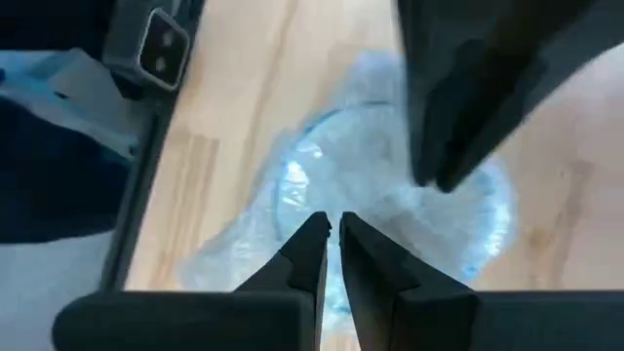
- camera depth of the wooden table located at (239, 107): 224 mm
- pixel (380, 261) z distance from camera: 70 mm
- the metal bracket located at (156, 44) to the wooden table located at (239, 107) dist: 63 mm
